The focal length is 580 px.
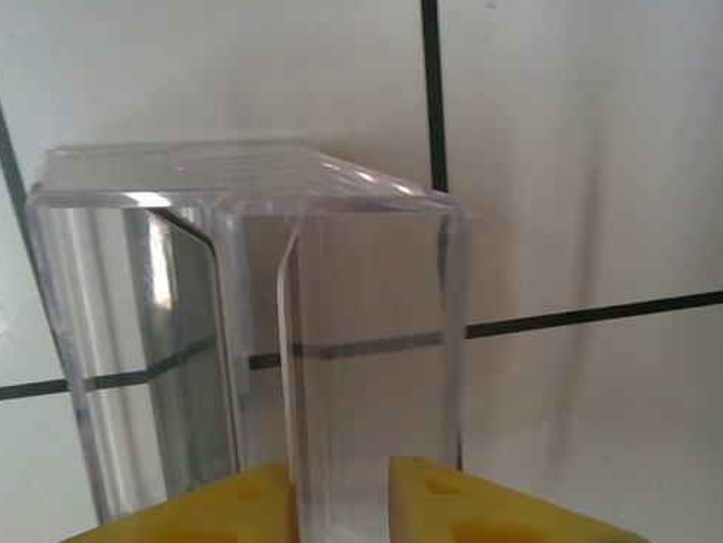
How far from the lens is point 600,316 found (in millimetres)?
159

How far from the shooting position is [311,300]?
0.470 ft

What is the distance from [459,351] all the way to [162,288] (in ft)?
0.257

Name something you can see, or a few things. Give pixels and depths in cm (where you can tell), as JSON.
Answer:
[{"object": "pale credit card", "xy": [289, 357]}, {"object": "dark credit card", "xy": [192, 357], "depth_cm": 14.7}, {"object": "clear plastic box", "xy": [418, 267]}]

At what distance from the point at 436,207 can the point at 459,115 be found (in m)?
0.022

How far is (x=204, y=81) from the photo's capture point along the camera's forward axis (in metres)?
0.128

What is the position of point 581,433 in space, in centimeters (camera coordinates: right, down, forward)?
(6.4, 4.7, 17.0)

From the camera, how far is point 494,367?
160mm

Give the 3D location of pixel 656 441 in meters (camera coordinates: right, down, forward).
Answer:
(0.087, 0.050, 0.174)

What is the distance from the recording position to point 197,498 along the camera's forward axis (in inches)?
2.94

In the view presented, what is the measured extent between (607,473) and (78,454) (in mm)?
154

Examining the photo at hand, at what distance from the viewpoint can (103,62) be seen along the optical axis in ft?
0.409

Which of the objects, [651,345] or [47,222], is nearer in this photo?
[47,222]

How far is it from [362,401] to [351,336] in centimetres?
2.0

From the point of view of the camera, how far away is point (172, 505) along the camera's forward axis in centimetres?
7.3

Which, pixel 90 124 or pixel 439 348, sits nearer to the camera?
pixel 90 124

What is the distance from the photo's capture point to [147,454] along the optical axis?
0.157 meters
